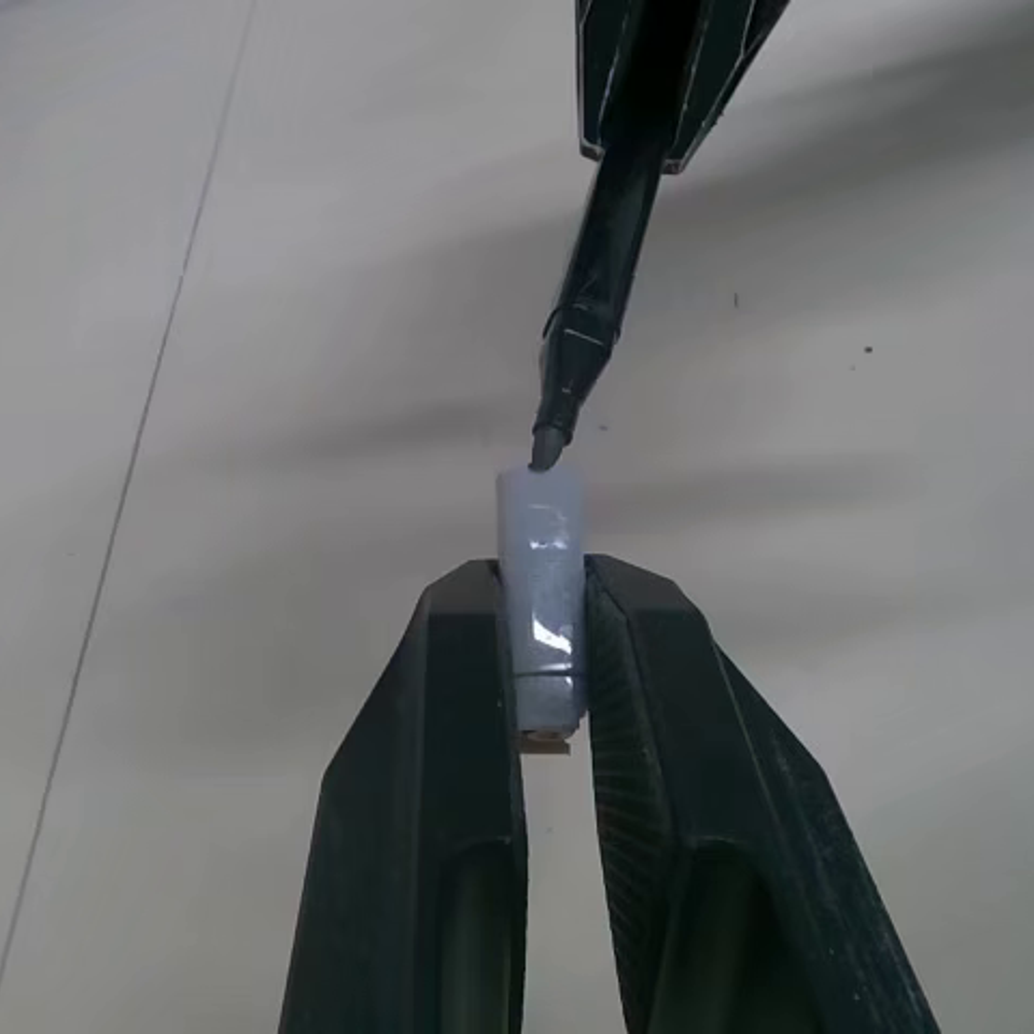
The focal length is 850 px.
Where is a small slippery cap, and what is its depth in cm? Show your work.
Location: (541, 582)
Edge pixels: (536, 472), (551, 743)
Span in the image = sqrt((551 - 536)^2 + (743 - 472)^2) = 271 px
Real span: about 3.1 cm
Distance = focal length * real span / span in the image = 850 * 3.1 / 271 = 9.7 cm
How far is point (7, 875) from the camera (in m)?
0.223
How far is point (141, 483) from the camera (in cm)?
28.7
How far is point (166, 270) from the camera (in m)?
0.352
